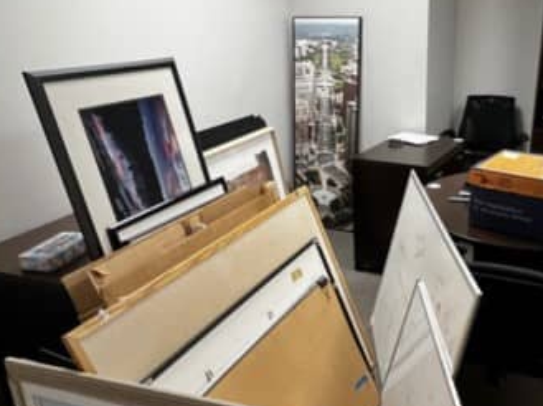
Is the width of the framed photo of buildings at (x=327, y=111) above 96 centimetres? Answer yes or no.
No

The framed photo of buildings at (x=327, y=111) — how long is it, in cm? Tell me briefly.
Probably 125 centimetres.

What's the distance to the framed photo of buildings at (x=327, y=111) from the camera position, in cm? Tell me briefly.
Approximately 385 centimetres.

